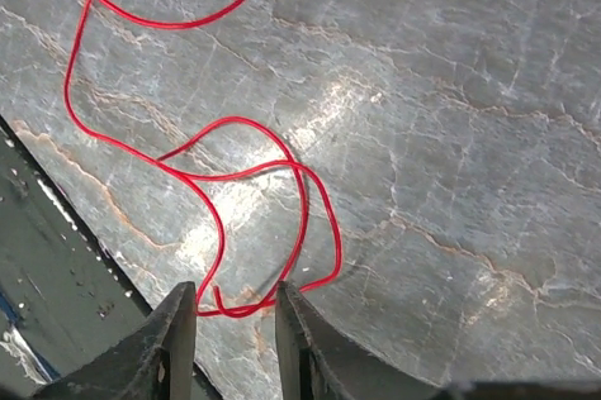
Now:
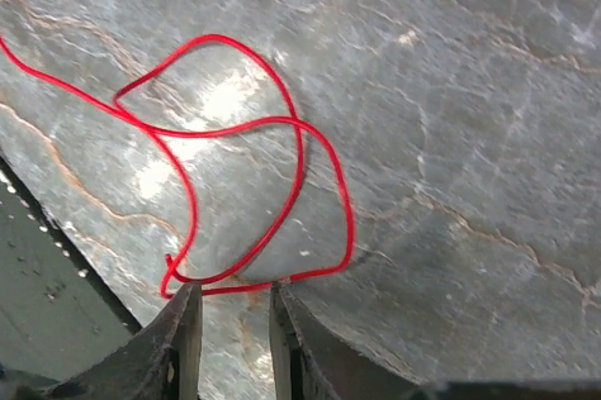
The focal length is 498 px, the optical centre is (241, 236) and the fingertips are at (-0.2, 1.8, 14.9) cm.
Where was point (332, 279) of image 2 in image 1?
[329, 290]
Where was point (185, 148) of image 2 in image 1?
[210, 189]
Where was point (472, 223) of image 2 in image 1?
[437, 239]
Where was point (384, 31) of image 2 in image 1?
[358, 93]
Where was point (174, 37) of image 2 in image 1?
[201, 105]
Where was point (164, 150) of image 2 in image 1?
[193, 191]
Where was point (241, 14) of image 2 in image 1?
[251, 86]
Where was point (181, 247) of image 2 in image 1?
[208, 269]
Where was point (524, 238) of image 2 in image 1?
[480, 249]
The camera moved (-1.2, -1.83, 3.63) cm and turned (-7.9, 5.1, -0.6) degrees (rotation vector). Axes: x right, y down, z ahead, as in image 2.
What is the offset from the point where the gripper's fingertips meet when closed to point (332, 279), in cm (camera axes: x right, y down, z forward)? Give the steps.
In image 1: (329, 290)
Lens distortion: small
Without the rotation = (329, 290) rotated by (7.9, -5.1, 0.6) degrees = (283, 222)
Disparity in y = 222 - 279 = -57 px
Pixels from centre = 222 - 236 = -14 px
Depth = (focal length * move down - pixels from centre * move ahead) / disparity = (498 * (-1.83) - (-14) * 3.63) / (-57) = (-911.34 - (-50.82)) / (-57) = -860.52 / (-57) = 15.1 cm
Right of the camera = (x - centre x) * depth / focal length = (332 - 241) * 15.1 / 498 = 2.8 cm
Down from the camera = (y - centre y) * depth / focal length = (279 - 236) * 15.1 / 498 = 1.3 cm
From the fingertips = (right, down, depth) - fingertips = (2.8, 1.3, 15.1) - (-0.2, 1.8, 14.9) = (3.0, -0.5, 0.2) cm
If I closed now, would that point be between the fingertips? maybe
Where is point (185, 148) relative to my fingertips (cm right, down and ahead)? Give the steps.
In image 1: (210, 189)
Lens distortion: small
Without the rotation = (210, 189) rotated by (7.9, -5.1, 0.6) degrees = (165, 117)
Disparity in y = 117 - 148 = -31 px
Pixels from centre = 117 - 236 = -119 px
Depth = (focal length * move down - pixels from centre * move ahead) / disparity = (498 * (-1.83) - (-119) * 3.63) / (-31) = (-911.34 - (-431.97)) / (-31) = -479.37 / (-31) = 15.5 cm
Right of the camera = (x - centre x) * depth / focal length = (185 - 241) * 15.5 / 498 = -1.7 cm
Down from the camera = (y - centre y) * depth / focal length = (148 - 236) * 15.5 / 498 = -2.7 cm
From the fingertips = (right, down, depth) - fingertips = (-1.7, -2.7, 15.5) - (-0.2, 1.8, 14.9) = (-1.5, -4.5, 0.6) cm
If I closed now, would that point be between the fingertips? no
